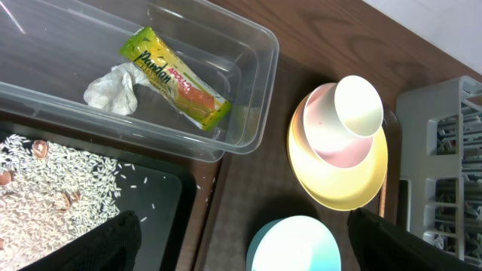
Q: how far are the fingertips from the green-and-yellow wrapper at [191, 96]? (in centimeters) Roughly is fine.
22 cm
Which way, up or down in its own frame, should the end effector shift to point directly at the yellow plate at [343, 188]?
down
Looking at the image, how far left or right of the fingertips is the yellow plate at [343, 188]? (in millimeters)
right: 152 mm
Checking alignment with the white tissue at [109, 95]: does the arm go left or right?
left
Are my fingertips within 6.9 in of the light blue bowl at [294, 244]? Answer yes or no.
no
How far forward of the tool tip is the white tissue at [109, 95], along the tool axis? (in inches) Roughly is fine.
7 in
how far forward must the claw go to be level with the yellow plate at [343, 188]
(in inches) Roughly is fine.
9 in
